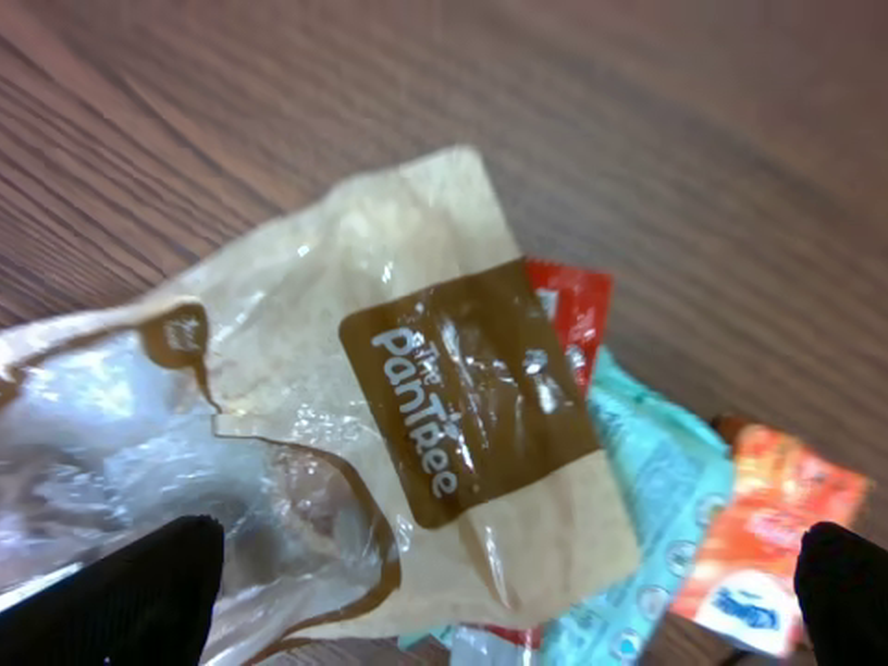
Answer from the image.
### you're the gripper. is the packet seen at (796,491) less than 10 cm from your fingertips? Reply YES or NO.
NO

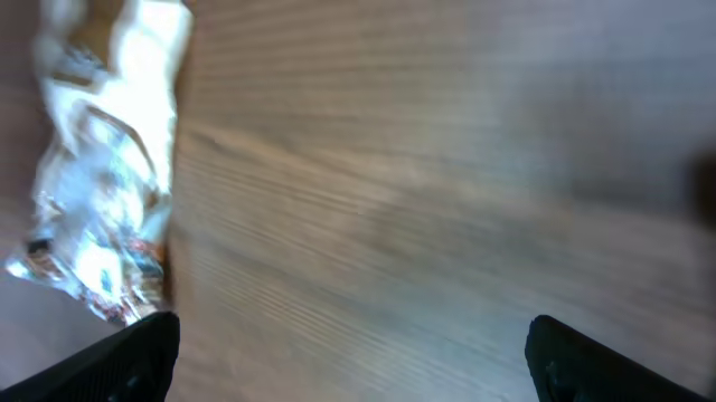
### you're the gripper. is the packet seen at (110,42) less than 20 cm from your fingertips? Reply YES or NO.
NO

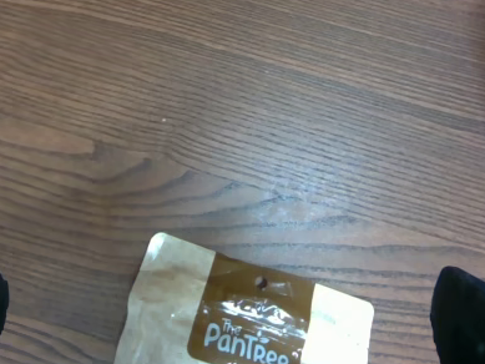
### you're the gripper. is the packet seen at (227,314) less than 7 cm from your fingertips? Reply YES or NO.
NO

